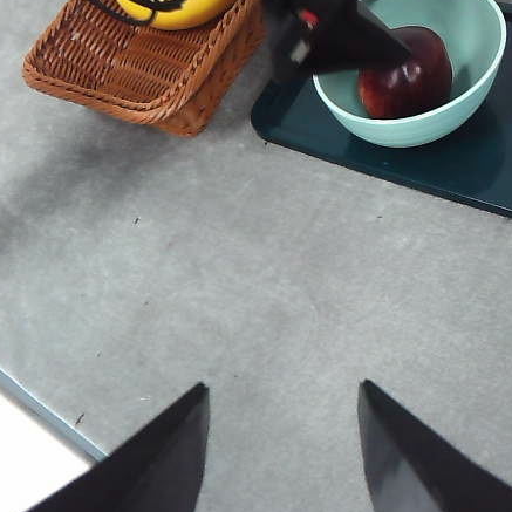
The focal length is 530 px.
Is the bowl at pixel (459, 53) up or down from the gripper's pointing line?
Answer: up
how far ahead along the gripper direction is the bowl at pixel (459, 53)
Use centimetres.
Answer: 28.6 centimetres
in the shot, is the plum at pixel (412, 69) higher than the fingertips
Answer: yes
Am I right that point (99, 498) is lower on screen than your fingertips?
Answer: yes
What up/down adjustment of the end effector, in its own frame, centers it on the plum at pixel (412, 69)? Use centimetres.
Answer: up: 7.1 centimetres
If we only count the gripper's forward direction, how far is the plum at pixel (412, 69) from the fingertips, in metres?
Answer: 0.245 metres
